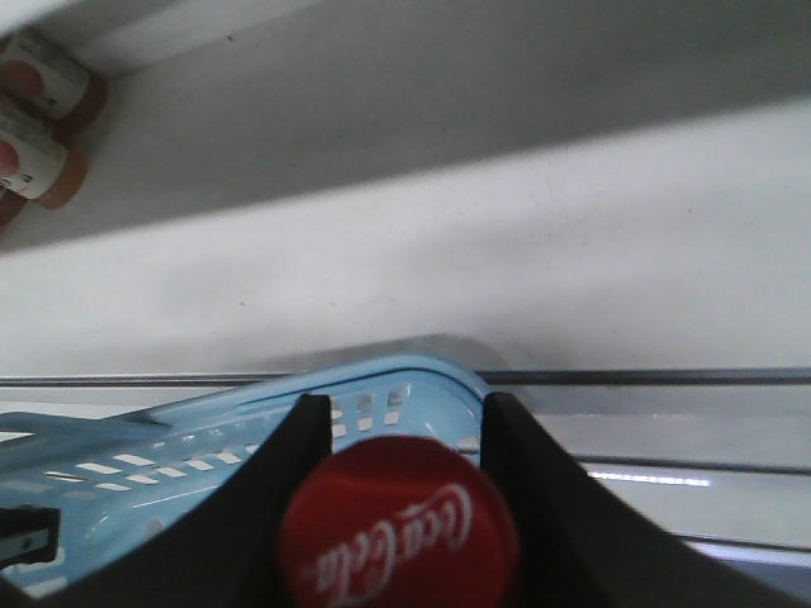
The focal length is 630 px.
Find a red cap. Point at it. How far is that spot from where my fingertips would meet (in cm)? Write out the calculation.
Where the fingertips would meet: at (406, 443), depth: about 12.0 cm
Red cap: at (395, 525), depth: about 7.5 cm
Ahead = object depth - fingertip depth = 7.5 - 12.0 = -4.5 cm
Right of the fingertips: about -0.1 cm
Down from the fingertips: about -0.2 cm
Total distance = sqrt(ahead^2 + right^2 + down^2) = sqrt((-4.5)^2 + (-0.1)^2 + (-0.2)^2) = 4.5 cm
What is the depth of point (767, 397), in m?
0.27
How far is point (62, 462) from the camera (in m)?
0.30
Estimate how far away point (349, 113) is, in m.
0.47
